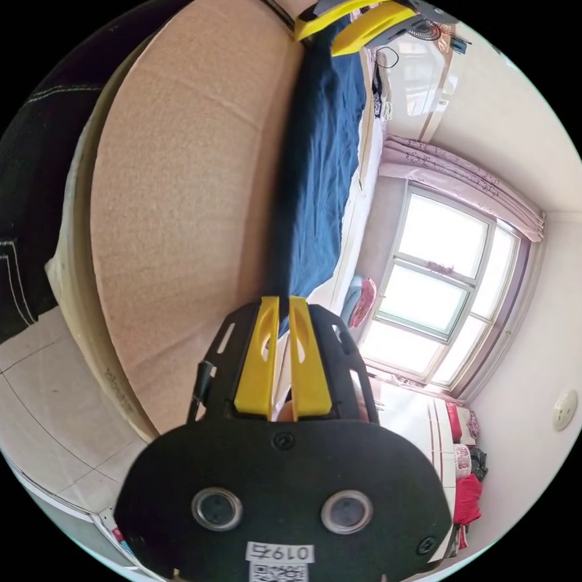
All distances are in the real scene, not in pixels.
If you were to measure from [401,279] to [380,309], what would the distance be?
0.713 metres

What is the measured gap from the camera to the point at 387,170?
2353 mm

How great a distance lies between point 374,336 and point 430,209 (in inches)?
108.87

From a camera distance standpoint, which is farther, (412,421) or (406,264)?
(406,264)

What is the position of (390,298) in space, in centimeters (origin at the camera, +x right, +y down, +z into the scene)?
(196.7, 12.8, 330.5)

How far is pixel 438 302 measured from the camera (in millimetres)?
2908

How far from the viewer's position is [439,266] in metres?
2.738

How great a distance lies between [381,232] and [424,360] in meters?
2.834

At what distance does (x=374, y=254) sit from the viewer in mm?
3020

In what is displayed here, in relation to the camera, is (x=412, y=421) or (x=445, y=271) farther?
(x=445, y=271)

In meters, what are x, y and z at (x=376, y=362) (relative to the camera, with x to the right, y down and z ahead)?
(1.888, 1.551, 3.584)

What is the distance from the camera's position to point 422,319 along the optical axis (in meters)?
3.121

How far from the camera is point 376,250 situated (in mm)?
2991

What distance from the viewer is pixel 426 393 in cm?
276.5

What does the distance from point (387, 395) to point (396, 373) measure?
0.846 metres

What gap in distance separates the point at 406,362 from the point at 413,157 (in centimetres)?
392.4

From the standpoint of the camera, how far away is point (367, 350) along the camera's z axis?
144.29 inches

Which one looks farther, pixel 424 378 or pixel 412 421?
pixel 424 378

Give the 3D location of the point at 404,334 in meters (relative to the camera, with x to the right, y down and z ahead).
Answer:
(2.329, 0.870, 3.273)

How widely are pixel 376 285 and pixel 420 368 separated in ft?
7.284

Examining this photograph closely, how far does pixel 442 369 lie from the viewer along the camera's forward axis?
294.0cm
